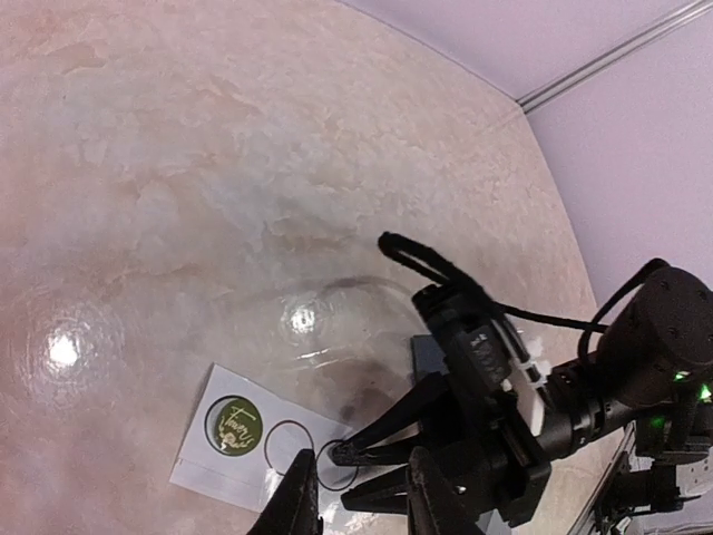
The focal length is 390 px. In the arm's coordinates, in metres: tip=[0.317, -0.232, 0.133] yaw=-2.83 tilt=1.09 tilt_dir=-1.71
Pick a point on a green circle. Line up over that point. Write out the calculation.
Green circle: pixel (238, 422)
Where the gripper would land: (212, 453)
Gap right in the image ~ 0.013 m
Gap up in the image ~ 0.018 m
Image right, in the arm's axes = (cos(yaw), sin(yaw)) = (cos(-2.83), sin(-2.83)) = (-0.952, -0.307)
Image up, in the arm's axes = (-sin(yaw), cos(yaw)) = (0.307, -0.952)
Move = gap right * image right + gap up * image up = 0.013 * (-0.952, -0.307) + 0.018 * (0.307, -0.952) = (-0.007, -0.021) m
Goal = tip + move = (0.317, -0.232) + (-0.007, -0.021) = (0.310, -0.253) m
Length of the move = sqrt((-0.007)**2 + (-0.021)**2) = 0.022 m
Lined up before moving (within 0.02 m)? 0.022 >= 0.02, so no
